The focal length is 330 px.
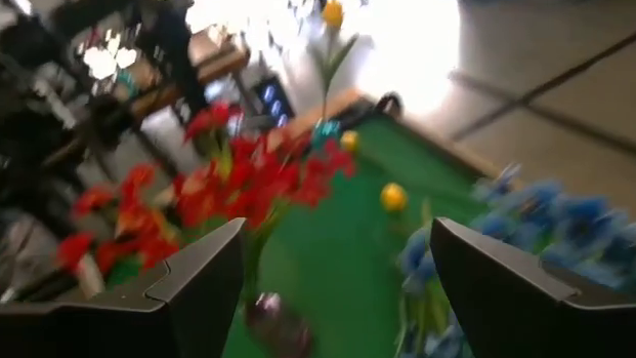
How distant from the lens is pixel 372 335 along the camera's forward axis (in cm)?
44.8

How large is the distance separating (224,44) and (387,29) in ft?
7.108

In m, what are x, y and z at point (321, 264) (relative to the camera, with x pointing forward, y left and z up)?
(0.564, -0.005, -0.144)

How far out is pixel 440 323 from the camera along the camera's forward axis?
400mm

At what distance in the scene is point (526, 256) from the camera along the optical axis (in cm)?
7.7

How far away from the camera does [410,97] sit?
238.1cm

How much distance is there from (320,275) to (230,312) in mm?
476

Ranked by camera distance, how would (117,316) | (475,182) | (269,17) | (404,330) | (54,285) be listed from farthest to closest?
(269,17)
(54,285)
(475,182)
(404,330)
(117,316)

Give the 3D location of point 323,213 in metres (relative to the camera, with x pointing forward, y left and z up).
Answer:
(0.648, -0.010, -0.068)

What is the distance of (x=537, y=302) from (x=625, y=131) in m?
2.033

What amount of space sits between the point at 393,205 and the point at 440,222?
474mm

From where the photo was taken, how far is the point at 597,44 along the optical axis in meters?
2.063

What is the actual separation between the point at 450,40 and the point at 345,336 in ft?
9.595

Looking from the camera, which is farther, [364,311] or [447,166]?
[447,166]

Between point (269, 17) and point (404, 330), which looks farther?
point (269, 17)

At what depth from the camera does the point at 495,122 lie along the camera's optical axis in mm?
1882

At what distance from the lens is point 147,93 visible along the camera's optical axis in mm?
1624

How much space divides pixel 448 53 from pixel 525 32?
0.556 m

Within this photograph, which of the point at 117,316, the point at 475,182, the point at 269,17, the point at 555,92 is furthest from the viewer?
the point at 269,17

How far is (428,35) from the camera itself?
9.863 ft

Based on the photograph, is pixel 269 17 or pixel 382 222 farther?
pixel 269 17

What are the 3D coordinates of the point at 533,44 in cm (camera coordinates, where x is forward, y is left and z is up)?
(231.4, -150.7, 93.9)

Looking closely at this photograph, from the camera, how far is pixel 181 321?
0.202 feet
